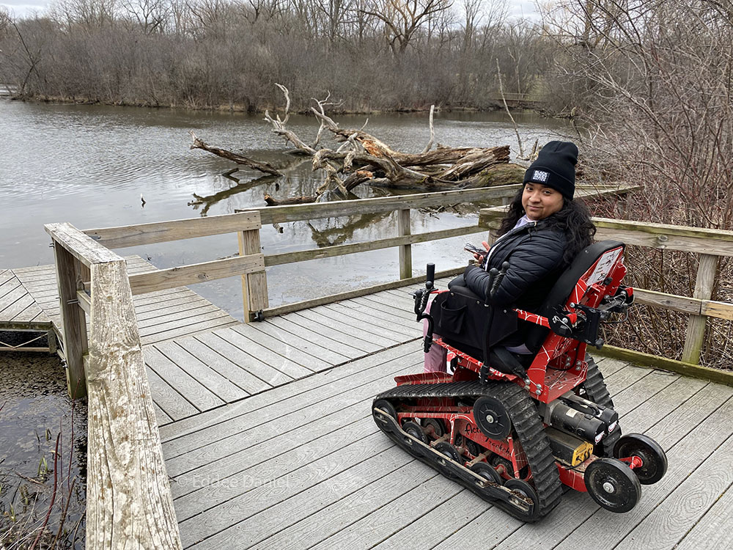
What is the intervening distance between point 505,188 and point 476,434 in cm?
458

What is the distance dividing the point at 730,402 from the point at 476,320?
6.27ft

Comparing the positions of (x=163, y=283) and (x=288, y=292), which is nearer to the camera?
(x=163, y=283)

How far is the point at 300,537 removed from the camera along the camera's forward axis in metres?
2.27

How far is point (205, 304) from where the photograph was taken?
18.4ft

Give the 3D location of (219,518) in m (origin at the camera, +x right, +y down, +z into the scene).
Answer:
(-0.61, 1.01, 2.38)

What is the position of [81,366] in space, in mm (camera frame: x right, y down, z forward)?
(-2050, 657, 4113)

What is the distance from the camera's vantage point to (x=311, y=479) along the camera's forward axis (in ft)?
8.59

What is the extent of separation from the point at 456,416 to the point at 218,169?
16.7 meters

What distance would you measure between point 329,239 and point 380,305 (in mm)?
5794

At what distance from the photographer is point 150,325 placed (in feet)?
16.4

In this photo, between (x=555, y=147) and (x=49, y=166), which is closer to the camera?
(x=555, y=147)

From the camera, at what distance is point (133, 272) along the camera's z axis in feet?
23.4

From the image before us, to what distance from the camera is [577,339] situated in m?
2.22

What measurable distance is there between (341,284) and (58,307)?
11.2 ft

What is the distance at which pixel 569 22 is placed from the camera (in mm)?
6883

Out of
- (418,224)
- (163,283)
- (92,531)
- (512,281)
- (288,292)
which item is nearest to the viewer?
(92,531)

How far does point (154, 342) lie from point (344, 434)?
6.95ft

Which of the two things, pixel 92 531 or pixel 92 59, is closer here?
pixel 92 531

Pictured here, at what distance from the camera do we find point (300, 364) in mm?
3879

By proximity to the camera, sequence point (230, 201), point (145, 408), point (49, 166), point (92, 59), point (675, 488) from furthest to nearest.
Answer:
point (92, 59), point (49, 166), point (230, 201), point (675, 488), point (145, 408)

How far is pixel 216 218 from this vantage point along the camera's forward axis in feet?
14.4

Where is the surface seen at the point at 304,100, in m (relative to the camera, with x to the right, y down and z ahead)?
(-3.57, -10.07, 32.91)
